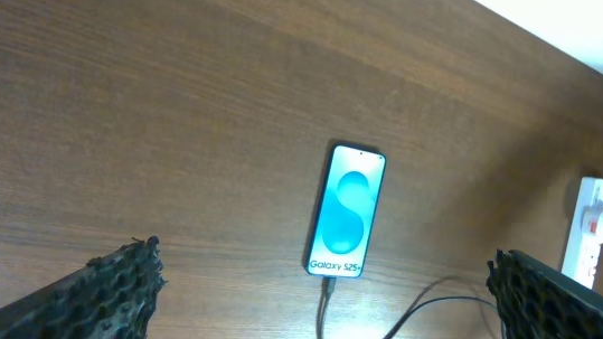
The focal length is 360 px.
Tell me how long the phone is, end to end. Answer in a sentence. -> Lengthwise, the phone comes in at around 15.6 cm.
